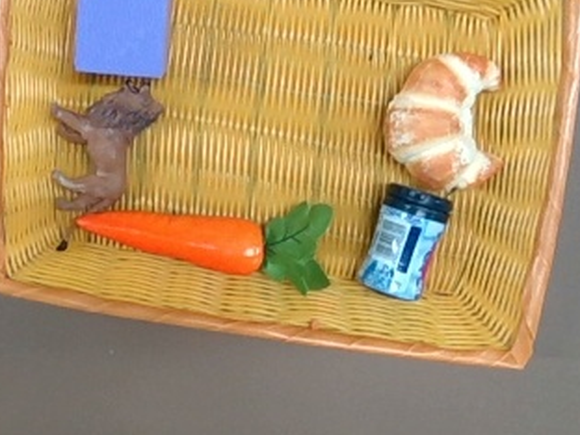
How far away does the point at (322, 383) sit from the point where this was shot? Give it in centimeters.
It's roughly 58.2 centimeters from the lens.
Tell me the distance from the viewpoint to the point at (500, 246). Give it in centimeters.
Maybe 54.9 centimeters.
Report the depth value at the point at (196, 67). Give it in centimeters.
53.9 centimeters, roughly.
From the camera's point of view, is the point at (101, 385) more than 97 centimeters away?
no
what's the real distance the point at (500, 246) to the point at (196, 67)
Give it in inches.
Around 10.4 inches, point to point.
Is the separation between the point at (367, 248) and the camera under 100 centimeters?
yes
